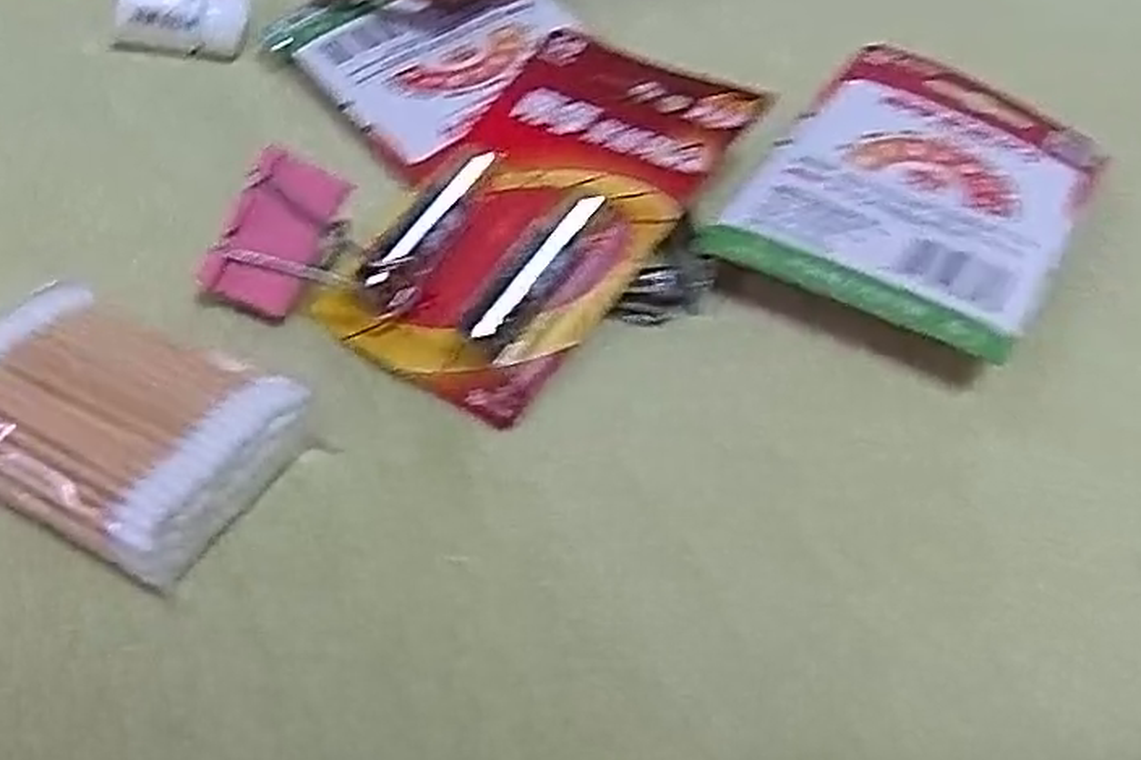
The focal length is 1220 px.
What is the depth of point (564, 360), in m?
0.290
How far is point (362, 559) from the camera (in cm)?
25.6
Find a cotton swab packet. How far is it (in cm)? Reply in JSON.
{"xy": [128, 439], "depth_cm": 24.5}
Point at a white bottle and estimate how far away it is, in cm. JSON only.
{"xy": [174, 15], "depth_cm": 37.8}
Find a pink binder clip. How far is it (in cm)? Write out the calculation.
Pixel: (273, 242)
Opposite edges: (247, 309), (320, 168)
Size in pixels = √((320 - 247)² + (309 - 168)²) = 159 px
Physical size ≈ 4.0 cm
Depth = focal length × physical size / size in pixels = 1220 × 4.0 / 159 = 30.7 cm
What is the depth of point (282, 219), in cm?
29.5
